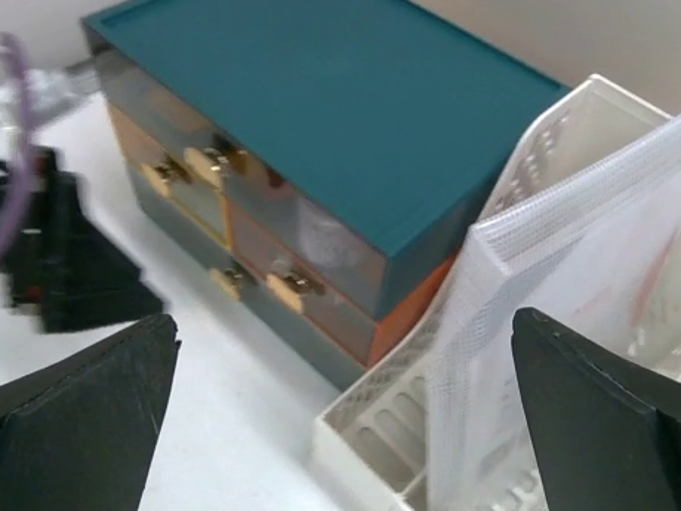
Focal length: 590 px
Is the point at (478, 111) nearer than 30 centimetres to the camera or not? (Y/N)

N

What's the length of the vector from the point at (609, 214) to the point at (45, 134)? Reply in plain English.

roughly 66.3 centimetres

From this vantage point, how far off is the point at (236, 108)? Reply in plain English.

About 41.3 centimetres.

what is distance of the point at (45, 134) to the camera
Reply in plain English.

Somewhere near 71.5 centimetres.

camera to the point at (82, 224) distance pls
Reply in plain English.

Roughly 37.1 centimetres.

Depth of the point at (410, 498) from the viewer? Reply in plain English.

Somewhere near 41.1 centimetres.

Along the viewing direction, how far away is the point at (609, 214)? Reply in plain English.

Roughly 28.9 centimetres.

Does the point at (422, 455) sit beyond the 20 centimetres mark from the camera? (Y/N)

Y

